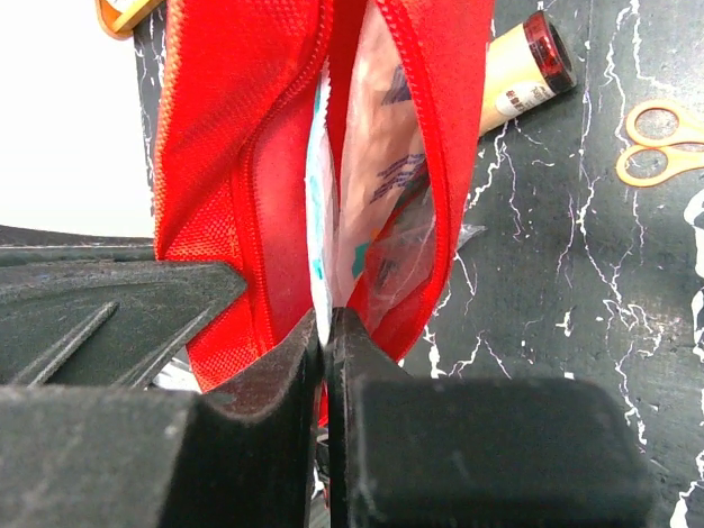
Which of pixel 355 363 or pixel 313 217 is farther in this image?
pixel 313 217

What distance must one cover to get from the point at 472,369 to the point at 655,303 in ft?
0.41

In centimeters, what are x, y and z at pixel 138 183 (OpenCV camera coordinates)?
(-27.8, -10.5, 57.5)

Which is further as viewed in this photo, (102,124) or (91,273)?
(102,124)

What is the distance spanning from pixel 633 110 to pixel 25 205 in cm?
57.6

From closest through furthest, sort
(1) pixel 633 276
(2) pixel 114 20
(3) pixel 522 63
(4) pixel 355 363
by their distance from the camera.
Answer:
(4) pixel 355 363, (3) pixel 522 63, (1) pixel 633 276, (2) pixel 114 20

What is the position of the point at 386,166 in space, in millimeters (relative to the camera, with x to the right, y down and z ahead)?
(10, -28, 128)

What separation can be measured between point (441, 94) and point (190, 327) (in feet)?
0.31

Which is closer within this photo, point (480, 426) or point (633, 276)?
point (480, 426)

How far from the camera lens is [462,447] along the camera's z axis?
1.20 inches

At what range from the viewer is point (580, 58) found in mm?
253

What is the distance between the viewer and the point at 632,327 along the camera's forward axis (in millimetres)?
256

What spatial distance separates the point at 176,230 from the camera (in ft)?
0.39

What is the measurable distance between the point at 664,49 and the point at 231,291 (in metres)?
0.25

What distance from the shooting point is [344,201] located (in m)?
0.13

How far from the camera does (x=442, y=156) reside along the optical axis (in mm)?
101

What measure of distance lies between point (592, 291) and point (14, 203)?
1.857 ft

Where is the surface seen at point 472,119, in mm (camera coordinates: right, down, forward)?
(31, -37, 113)

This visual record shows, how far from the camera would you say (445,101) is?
0.10 m

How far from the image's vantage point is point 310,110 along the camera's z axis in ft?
0.36

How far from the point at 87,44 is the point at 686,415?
2.214ft

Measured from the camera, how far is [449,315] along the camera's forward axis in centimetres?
32.9

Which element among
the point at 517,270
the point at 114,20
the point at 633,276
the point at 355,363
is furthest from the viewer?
the point at 114,20
